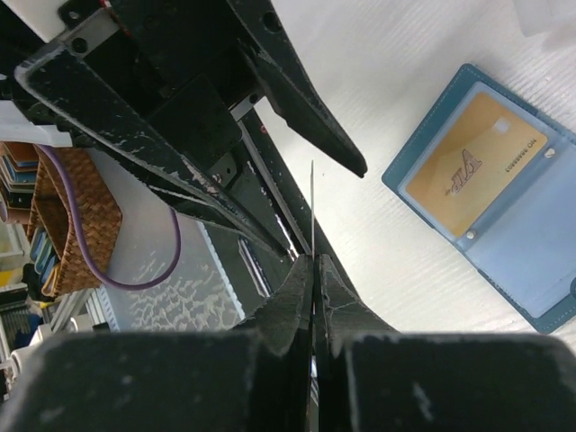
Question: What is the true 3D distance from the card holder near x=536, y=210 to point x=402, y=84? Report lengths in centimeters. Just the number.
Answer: 13

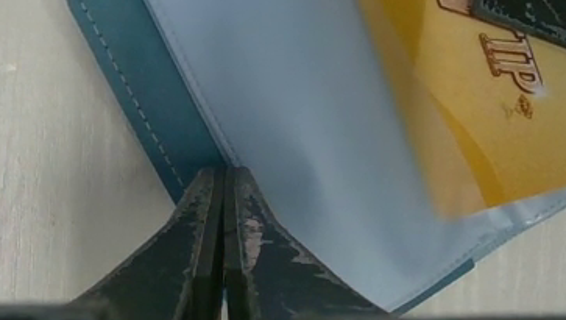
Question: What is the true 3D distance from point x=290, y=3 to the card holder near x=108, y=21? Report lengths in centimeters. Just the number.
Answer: 4

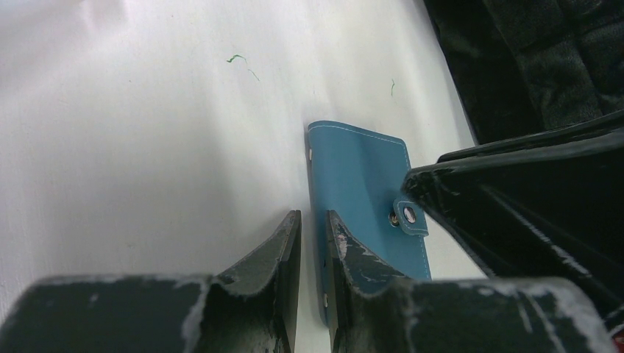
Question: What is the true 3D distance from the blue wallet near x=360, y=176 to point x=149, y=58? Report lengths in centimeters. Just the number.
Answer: 11

